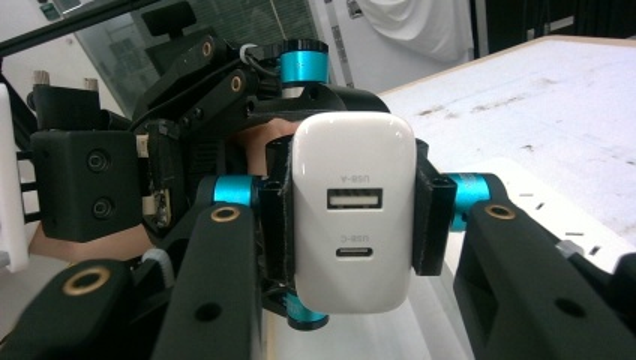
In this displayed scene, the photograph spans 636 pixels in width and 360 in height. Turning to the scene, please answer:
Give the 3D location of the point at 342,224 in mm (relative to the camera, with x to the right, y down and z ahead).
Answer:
(7, 13, 92)

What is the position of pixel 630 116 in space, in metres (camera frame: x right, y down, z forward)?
(0.292, -0.059, 0.302)

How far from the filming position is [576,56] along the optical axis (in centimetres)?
46.4

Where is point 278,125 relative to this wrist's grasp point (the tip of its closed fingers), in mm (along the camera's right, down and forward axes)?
(-29, -34, 54)

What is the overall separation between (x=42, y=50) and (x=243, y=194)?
94.15 inches

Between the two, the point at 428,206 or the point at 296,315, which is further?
the point at 296,315

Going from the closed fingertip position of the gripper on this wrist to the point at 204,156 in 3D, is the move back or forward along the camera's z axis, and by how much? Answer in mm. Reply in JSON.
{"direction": "forward", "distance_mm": 30}

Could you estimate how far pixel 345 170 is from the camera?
0.294 feet

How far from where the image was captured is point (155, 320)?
2.44 inches

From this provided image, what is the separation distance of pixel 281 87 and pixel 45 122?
9.0 centimetres

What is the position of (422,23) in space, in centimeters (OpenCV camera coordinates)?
(52.2, -77.9, 161.9)

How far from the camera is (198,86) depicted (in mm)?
122

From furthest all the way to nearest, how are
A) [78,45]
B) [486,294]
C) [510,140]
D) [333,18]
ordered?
[78,45] > [333,18] > [510,140] > [486,294]

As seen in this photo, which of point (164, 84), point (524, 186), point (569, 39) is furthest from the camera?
point (569, 39)

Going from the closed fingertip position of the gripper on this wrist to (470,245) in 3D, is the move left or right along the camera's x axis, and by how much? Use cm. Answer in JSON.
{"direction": "right", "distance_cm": 2.7}

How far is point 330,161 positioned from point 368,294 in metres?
0.040

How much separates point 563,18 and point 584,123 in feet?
3.987

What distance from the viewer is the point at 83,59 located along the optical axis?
6.497ft

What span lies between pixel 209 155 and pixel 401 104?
0.428m

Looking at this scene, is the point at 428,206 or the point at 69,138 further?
the point at 69,138

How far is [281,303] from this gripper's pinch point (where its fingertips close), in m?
0.048

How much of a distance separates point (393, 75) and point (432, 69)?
0.213m

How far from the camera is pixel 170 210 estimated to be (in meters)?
0.139

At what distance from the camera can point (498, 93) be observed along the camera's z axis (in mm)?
437

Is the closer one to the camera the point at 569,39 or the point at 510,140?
the point at 510,140

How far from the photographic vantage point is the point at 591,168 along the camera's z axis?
0.849 feet

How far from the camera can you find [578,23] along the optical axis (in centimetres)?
119.7
